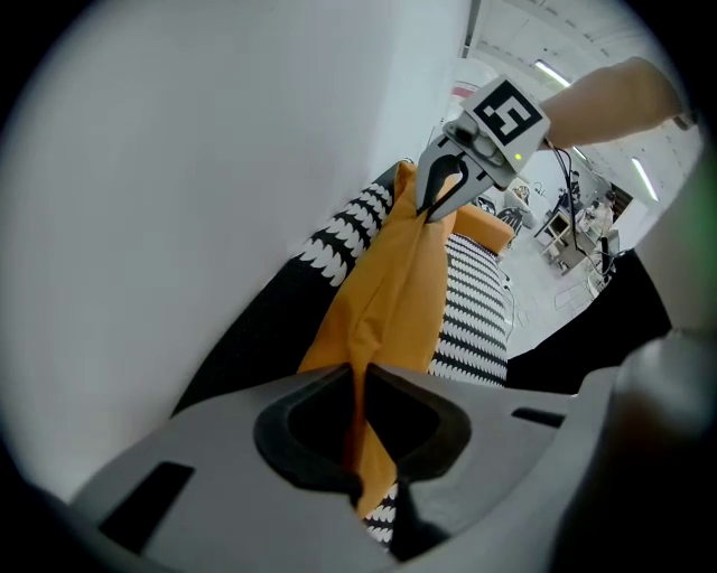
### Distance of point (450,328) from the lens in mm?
Approx. 462 mm

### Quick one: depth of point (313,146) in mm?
Approx. 164 mm

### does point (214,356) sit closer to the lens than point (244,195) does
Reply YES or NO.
NO

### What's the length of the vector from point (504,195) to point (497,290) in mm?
Approx. 3665 mm

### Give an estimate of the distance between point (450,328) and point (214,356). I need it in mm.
Approx. 545 mm

